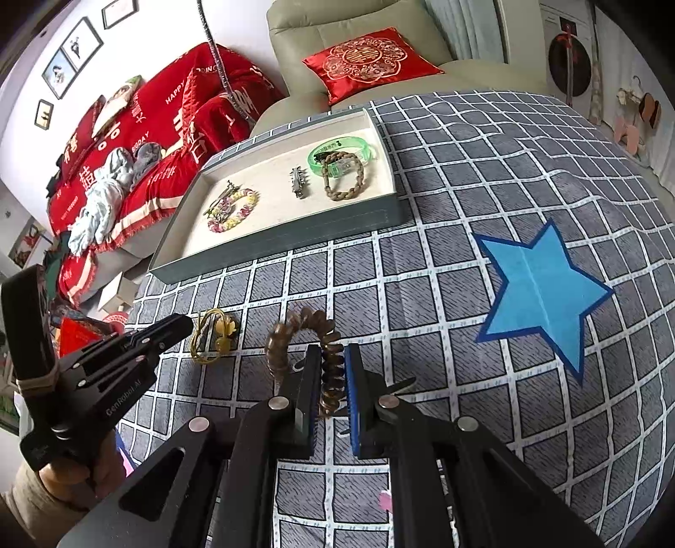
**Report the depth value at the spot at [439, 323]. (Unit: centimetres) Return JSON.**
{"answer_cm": 15.8}

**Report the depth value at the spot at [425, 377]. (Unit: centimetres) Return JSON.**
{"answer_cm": 14.4}

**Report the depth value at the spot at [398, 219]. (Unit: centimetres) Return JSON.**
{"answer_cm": 20.3}

